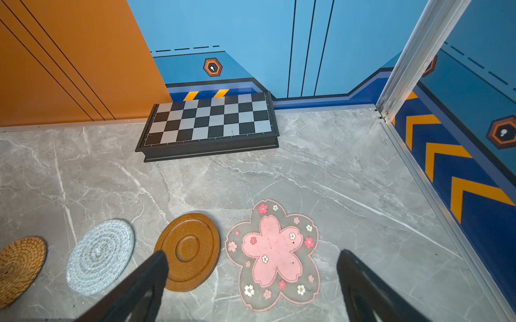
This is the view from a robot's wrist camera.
need to line the fingers up with the wooden coaster at (x=189, y=240), which way, left or right?
Answer: left
How far apart sideways are the gripper tips and the pink flower coaster at (x=271, y=244), and in what direction? (in mm)
Answer: 35 right
Estimate depth: the grey-blue coaster at (x=103, y=252). (in mm) Just the number.
Answer: 306
Tell me the sideways distance I'd have to cover to line up with the grey-blue coaster at (x=103, y=252). (in mm)
Answer: 249 left
